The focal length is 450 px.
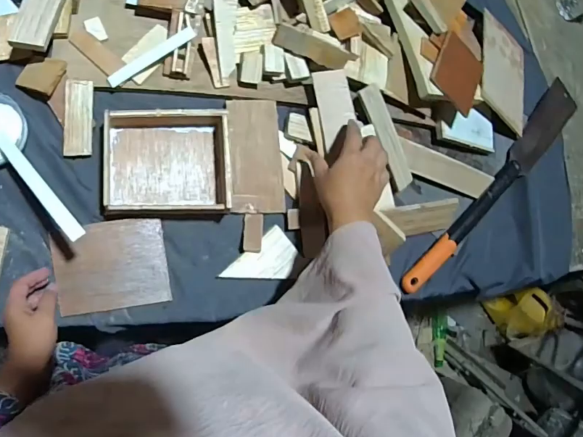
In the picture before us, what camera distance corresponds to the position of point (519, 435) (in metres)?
1.489

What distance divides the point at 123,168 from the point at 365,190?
298 millimetres

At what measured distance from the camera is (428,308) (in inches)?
59.80

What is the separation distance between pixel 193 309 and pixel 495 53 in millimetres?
676

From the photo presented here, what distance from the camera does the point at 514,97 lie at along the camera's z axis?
28.54 inches

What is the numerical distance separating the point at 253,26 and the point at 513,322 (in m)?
1.480

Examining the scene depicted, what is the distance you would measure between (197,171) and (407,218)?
1.015 ft

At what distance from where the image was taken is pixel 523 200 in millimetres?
743

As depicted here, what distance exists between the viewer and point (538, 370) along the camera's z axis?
4.644 feet

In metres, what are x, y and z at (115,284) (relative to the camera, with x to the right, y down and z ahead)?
(-0.217, 0.084, 0.520)

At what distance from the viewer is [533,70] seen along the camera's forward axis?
2.565ft

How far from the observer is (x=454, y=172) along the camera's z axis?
0.716m

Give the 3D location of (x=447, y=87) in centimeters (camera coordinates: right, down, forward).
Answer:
(24.6, -19.1, 62.6)

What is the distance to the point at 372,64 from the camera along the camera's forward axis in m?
0.635

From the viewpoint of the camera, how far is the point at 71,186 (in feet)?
1.674

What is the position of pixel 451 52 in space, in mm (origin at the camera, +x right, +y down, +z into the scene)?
(264, -251, 632)
